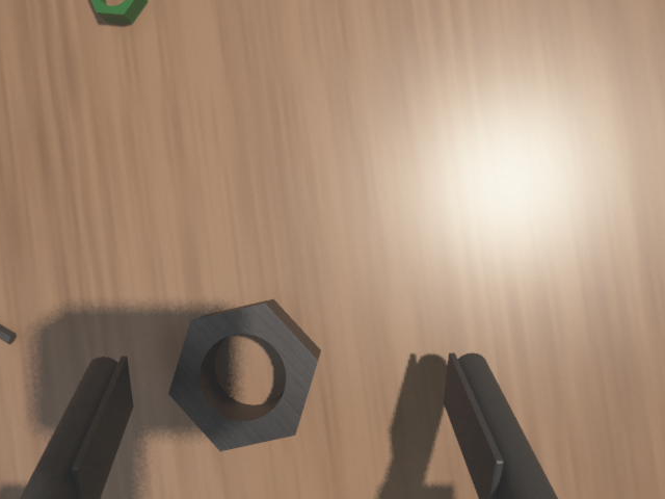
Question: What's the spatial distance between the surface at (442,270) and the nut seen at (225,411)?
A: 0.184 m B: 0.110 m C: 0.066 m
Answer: C

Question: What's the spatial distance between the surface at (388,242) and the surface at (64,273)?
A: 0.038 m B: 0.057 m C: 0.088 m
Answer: C

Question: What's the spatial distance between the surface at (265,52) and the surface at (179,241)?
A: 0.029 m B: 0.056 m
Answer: B

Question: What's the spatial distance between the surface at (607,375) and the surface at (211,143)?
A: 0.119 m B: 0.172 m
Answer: A

